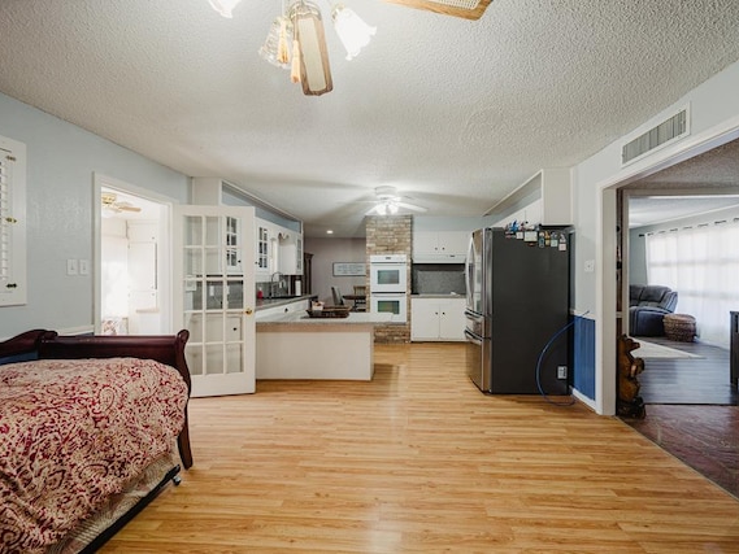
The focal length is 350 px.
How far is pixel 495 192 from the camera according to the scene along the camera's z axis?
4.56 m

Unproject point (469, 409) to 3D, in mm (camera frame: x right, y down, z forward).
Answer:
(917, 1203, 3093)

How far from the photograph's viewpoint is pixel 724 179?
363 centimetres

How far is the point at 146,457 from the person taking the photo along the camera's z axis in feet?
5.89

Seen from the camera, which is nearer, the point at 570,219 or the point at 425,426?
the point at 425,426

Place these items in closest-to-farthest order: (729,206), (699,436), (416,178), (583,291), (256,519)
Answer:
(256,519), (699,436), (583,291), (416,178), (729,206)

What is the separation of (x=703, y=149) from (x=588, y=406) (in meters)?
2.28

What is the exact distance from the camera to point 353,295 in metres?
8.88

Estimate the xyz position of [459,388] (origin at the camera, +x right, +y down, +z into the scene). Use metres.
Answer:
(0.98, 1.21, 3.68)

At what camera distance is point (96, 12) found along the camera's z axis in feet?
5.09

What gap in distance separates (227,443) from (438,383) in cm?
223

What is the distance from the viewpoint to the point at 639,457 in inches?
87.8

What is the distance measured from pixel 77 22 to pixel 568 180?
3.85m

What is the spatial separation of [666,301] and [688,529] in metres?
6.77

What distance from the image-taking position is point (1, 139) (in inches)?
88.3

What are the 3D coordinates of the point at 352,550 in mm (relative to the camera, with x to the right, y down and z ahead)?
(-71, 1219, 1543)

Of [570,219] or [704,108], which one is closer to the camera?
[704,108]

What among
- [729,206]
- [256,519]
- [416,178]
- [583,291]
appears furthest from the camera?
[729,206]

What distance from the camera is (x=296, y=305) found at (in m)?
5.93

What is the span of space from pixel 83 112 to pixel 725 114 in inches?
156

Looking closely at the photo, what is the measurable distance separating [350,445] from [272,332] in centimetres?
194

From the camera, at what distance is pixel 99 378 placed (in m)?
1.74

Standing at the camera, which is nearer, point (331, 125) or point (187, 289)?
point (331, 125)
